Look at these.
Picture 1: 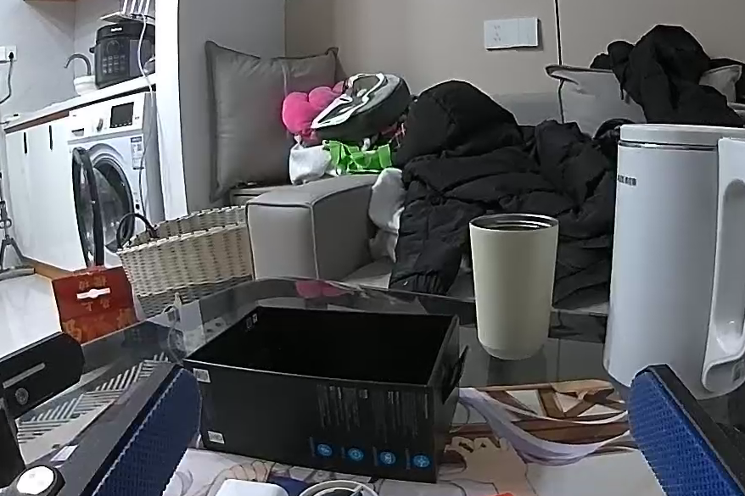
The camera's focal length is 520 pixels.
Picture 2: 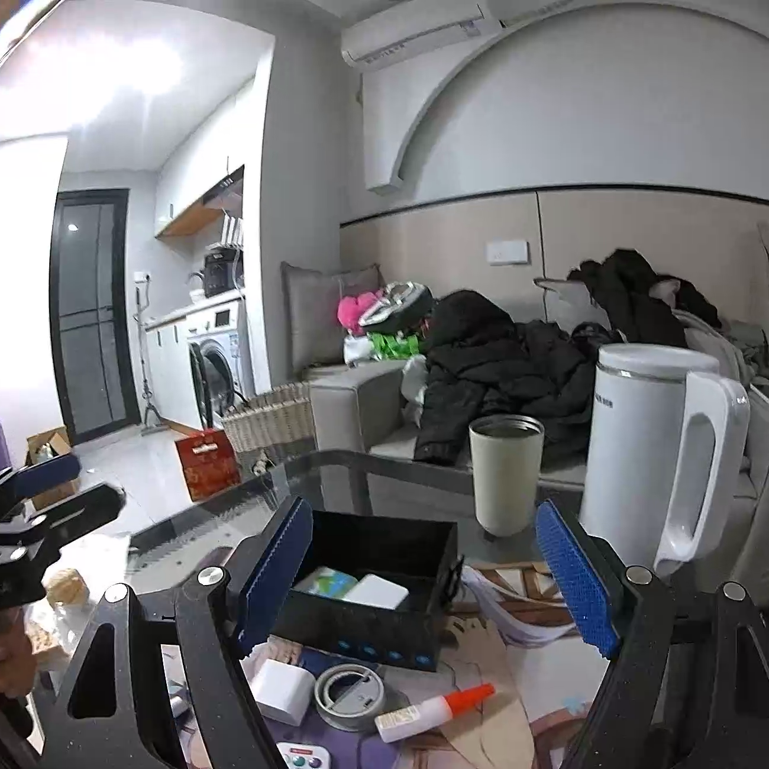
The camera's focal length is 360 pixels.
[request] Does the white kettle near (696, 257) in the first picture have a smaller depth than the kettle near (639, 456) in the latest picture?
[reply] Nope.
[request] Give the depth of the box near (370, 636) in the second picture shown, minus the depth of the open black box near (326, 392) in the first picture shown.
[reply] -76mm.
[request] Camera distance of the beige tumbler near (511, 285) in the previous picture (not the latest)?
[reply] 461mm.
